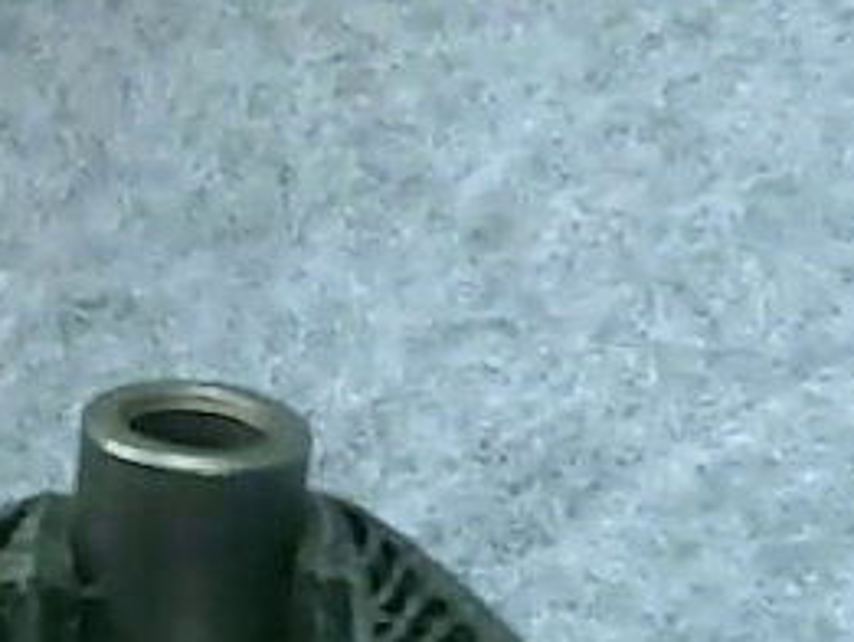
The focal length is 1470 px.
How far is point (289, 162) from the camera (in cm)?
21.5
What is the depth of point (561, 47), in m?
0.208
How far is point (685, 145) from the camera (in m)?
0.199
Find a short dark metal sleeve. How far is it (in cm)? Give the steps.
Pixel: (191, 502)
Edge pixels: (87, 610), (285, 636)
Span in pixels = √((285 − 87)² + (636 − 610)²) = 200 px
Physical span ≈ 1.6 cm
Distance from the camera = focal length × physical span / span in pixels = 1470 × 1.6 / 200 = 11.8 cm
